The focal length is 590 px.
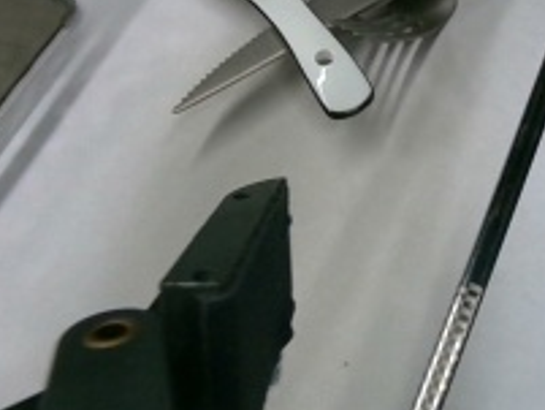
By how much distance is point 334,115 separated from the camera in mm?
183

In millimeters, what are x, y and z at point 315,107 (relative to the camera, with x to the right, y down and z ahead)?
(16, -34, 208)

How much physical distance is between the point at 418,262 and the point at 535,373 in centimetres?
4.5

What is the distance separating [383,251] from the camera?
0.582 ft

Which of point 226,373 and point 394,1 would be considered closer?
point 226,373

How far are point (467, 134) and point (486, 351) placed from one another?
7.2 centimetres

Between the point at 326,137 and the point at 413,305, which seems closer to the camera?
the point at 413,305

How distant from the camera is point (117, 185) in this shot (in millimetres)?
212

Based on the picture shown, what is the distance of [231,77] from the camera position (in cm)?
20.1

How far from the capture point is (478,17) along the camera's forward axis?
210 millimetres

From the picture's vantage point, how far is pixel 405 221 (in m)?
0.18

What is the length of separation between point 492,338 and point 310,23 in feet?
0.38

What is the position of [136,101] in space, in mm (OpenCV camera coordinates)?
(-48, -38, 228)

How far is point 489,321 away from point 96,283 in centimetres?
12.0

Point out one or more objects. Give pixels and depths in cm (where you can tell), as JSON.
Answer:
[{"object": "fork", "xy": [399, 23], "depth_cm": 21.0}, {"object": "thin metal chopstick", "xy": [505, 191]}]

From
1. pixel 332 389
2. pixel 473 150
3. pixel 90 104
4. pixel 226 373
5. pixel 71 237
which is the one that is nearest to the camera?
pixel 226 373

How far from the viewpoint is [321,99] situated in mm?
184

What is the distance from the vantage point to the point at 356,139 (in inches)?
7.80
